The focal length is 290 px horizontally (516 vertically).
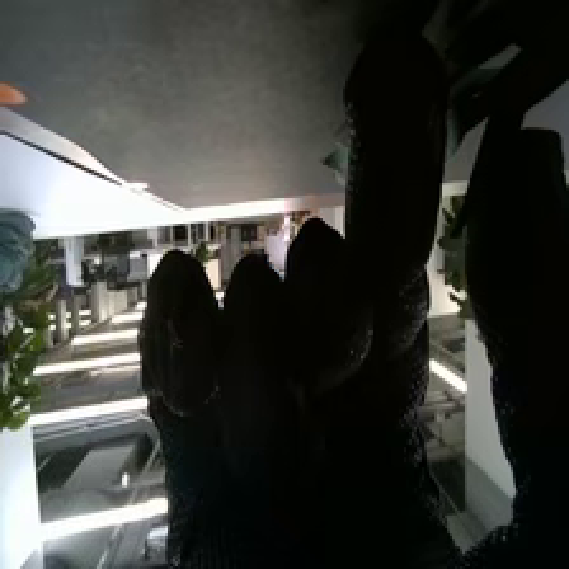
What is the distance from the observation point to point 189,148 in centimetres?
13.2

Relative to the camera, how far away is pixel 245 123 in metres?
0.117

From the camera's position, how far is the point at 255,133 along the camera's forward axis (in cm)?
12.6

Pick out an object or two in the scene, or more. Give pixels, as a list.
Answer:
- blue-green scrap (339, 156)
